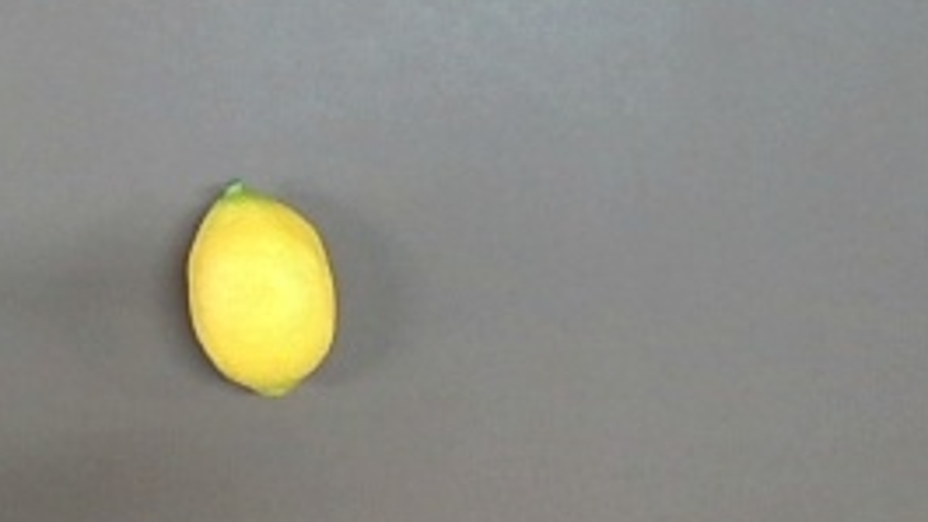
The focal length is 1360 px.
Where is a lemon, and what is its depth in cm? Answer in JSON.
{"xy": [260, 285], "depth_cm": 55.5}
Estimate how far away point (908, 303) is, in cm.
61.3
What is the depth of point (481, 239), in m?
0.607
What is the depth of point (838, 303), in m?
0.613
